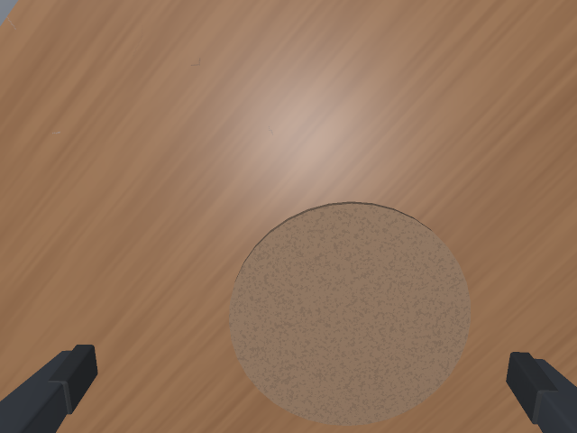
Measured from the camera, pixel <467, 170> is 20.0 cm away.
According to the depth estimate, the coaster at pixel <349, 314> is 21.2 cm from the camera.
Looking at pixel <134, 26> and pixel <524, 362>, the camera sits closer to pixel <524, 362>.
